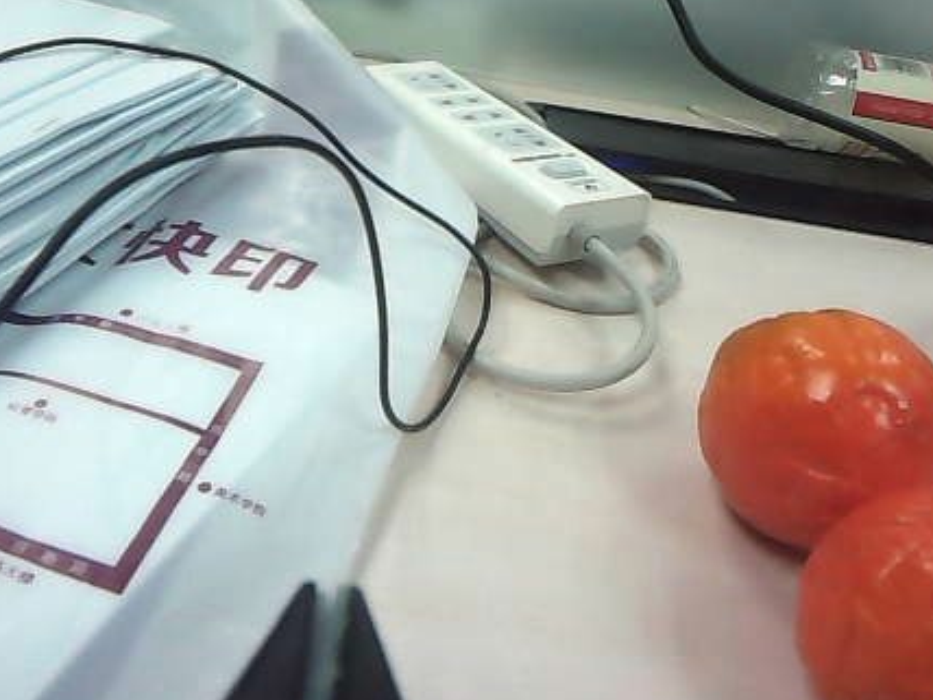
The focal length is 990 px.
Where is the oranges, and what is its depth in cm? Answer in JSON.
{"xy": [829, 424], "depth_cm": 29.3}
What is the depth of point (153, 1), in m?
0.487
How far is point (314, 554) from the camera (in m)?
0.289
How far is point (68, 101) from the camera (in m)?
0.367
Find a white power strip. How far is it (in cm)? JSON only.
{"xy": [506, 160], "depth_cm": 46.7}
